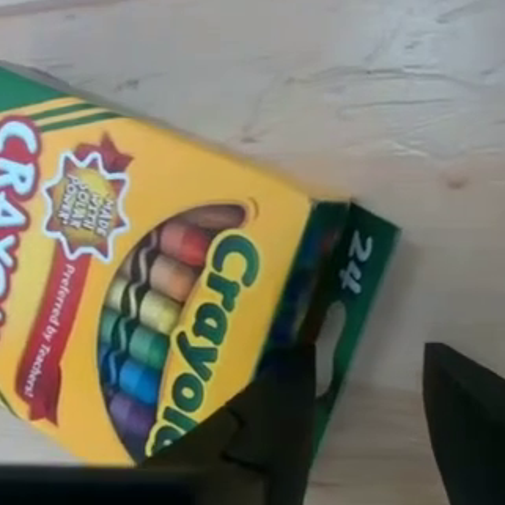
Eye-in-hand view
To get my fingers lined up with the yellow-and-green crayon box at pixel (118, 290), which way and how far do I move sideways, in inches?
left by 2.1 in
